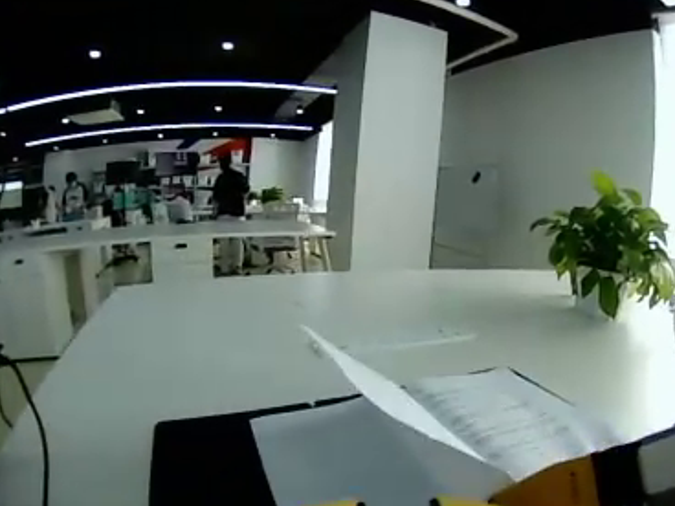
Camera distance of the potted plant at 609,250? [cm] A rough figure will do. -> 74 cm
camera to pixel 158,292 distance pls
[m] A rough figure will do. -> 0.93 m
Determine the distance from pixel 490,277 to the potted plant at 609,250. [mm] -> 522 mm
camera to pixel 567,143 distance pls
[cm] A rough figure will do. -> 258 cm
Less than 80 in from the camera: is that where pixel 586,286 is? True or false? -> true
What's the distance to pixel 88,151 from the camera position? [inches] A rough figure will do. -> 224 in
